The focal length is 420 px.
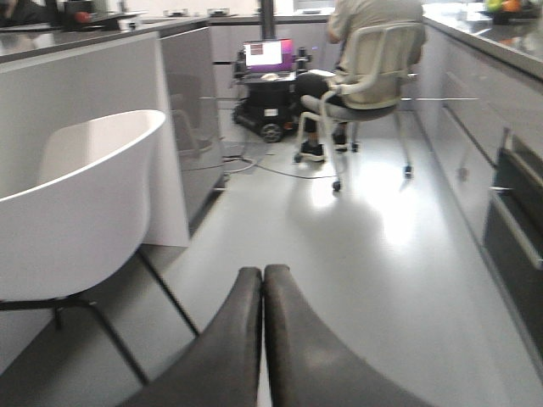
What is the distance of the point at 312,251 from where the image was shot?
1.814m

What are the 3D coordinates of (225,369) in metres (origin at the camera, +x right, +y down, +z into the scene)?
(-0.006, 0.030, 0.069)

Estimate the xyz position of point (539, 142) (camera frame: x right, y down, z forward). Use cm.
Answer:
(74.0, -11.9, 112.7)

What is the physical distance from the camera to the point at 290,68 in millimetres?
3187

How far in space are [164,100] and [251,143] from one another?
1.589 m

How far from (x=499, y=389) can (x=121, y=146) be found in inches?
48.77

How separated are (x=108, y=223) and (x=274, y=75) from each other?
245.3 centimetres

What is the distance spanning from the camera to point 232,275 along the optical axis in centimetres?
168.2

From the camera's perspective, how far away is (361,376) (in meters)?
0.067

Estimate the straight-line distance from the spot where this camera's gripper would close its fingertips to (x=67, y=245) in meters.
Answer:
0.791

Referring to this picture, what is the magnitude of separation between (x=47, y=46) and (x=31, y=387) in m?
0.968

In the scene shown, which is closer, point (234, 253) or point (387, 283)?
point (387, 283)

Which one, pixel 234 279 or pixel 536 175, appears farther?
pixel 234 279

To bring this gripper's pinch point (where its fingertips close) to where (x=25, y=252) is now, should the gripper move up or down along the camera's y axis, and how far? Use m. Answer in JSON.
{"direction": "down", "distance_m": 0.092}

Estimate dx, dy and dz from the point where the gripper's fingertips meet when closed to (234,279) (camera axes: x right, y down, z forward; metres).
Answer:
(-0.107, 0.339, 1.543)

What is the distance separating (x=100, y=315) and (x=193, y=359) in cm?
98.6

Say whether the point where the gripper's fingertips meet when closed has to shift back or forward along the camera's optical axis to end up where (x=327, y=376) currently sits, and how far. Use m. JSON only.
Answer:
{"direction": "back", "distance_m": 0.054}

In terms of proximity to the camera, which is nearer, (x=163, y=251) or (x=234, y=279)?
(x=234, y=279)

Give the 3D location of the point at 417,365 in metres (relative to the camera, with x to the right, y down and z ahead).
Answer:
(0.461, 0.528, 1.249)

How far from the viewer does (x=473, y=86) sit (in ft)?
5.753

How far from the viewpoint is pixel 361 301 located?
1508mm

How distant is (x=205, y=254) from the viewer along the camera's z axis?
183.8 cm

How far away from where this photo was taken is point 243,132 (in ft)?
11.325

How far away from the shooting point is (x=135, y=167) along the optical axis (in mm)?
866

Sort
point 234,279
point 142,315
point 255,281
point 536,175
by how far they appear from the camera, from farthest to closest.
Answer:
1. point 234,279
2. point 142,315
3. point 536,175
4. point 255,281

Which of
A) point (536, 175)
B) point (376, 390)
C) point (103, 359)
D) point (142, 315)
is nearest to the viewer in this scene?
point (376, 390)

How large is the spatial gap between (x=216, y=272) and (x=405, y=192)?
117.4cm
